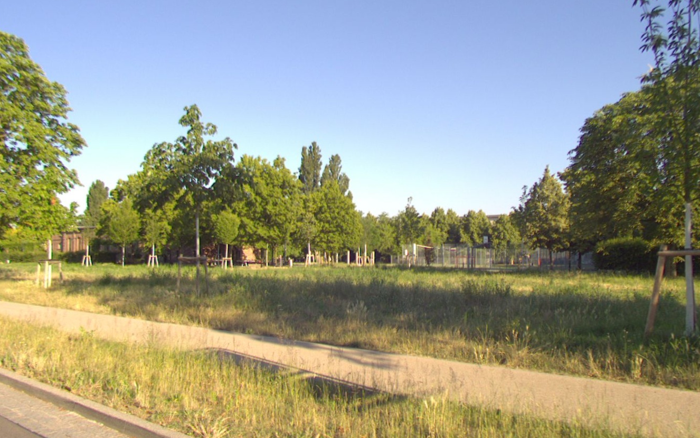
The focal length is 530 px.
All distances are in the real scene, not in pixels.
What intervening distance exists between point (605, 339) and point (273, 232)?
141 ft

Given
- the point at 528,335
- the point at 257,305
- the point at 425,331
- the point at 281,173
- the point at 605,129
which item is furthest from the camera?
the point at 281,173

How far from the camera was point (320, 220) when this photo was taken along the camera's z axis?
58.8 meters

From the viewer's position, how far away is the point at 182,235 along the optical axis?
198 feet

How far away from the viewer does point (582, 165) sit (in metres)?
28.2

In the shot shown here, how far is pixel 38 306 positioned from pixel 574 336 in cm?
1526

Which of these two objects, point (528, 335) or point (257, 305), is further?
point (257, 305)

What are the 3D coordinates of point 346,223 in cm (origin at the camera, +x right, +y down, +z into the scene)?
(-41, 48, 5609)

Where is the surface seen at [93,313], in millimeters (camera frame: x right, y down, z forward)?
(-6573, 2340, 13432)

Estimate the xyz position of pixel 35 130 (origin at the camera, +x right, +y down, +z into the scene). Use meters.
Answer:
(-15.26, -4.12, 25.84)

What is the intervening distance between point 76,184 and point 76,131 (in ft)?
8.85

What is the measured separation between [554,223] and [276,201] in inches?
957

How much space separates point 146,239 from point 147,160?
5120 cm

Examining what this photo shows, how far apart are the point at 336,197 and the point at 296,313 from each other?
4667cm

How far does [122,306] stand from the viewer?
44.7 ft

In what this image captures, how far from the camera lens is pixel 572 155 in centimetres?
2950

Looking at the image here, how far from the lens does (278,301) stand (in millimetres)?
11719

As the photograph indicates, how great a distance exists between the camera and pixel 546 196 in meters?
43.7

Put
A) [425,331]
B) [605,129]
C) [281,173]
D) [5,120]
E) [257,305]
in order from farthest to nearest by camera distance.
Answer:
[281,173]
[605,129]
[5,120]
[257,305]
[425,331]

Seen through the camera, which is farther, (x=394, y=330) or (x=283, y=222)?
(x=283, y=222)

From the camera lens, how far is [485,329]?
856cm

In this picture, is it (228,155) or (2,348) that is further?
(228,155)

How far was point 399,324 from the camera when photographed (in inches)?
385
